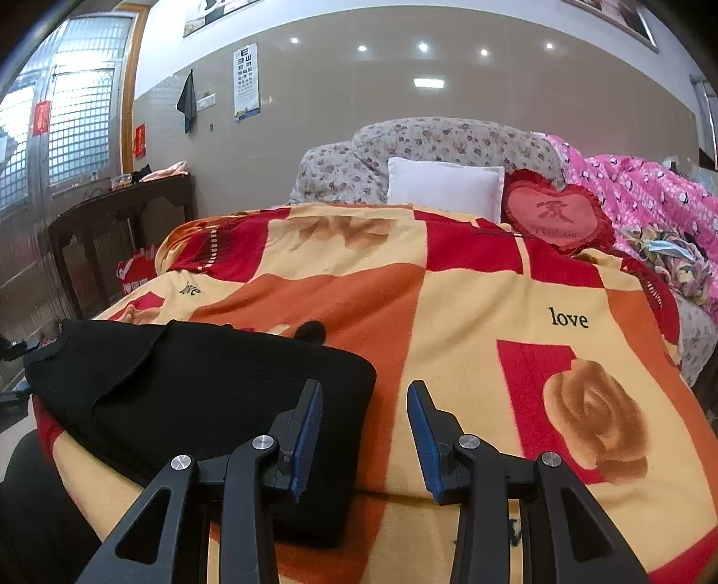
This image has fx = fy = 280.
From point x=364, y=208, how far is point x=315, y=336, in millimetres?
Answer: Estimated: 389mm.
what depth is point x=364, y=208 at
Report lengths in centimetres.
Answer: It's 56.2cm away.
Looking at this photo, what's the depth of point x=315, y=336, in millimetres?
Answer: Around 239mm.
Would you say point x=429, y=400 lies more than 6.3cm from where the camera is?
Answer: yep
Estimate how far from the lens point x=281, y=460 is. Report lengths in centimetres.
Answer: About 6.6cm.
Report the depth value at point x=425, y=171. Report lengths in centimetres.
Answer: I'd estimate 87.5cm.
